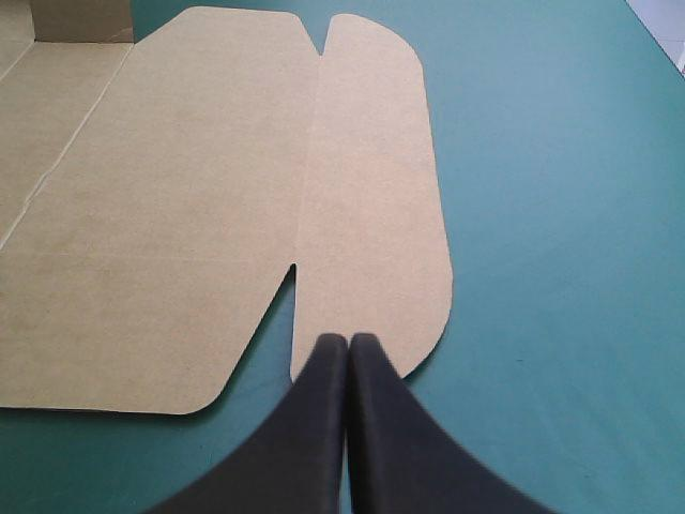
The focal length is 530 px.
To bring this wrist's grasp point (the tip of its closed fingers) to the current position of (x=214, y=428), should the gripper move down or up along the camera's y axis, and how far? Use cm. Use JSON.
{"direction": "down", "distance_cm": 6.5}

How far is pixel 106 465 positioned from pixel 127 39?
1.370ft

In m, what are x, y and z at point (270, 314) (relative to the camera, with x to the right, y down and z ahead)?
(-0.042, 0.049, 0.312)

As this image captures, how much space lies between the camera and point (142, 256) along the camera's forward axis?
0.337m

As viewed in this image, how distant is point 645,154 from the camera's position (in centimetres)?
44.7

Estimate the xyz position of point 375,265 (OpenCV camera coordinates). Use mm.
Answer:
(22, 22, 344)

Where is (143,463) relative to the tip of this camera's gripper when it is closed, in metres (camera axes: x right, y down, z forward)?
(-0.094, 0.076, 0.128)

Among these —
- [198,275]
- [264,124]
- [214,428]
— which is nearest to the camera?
[214,428]

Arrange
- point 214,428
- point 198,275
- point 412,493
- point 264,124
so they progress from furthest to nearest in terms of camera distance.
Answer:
point 264,124, point 198,275, point 214,428, point 412,493

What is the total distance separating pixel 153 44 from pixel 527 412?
473mm

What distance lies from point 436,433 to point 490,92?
18.59 inches

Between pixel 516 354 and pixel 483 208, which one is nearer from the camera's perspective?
pixel 516 354

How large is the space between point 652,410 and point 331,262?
19.7cm

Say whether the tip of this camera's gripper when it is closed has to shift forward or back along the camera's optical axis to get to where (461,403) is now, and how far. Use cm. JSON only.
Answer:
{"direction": "forward", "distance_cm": 15.9}

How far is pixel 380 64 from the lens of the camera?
1.744 feet

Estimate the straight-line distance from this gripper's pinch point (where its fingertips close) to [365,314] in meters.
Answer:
0.195

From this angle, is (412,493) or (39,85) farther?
(39,85)

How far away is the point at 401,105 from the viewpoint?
48.2cm

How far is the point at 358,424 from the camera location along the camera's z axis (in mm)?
91

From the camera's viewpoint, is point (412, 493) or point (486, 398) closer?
point (412, 493)

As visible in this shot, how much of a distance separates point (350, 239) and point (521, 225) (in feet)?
0.409

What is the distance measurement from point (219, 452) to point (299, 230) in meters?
0.153

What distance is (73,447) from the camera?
0.254m

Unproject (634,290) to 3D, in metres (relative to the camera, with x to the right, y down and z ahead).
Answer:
(0.187, 0.038, 0.342)

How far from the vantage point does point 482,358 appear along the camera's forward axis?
0.301 m

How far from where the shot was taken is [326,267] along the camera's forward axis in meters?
0.340

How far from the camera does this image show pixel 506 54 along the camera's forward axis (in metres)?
0.560
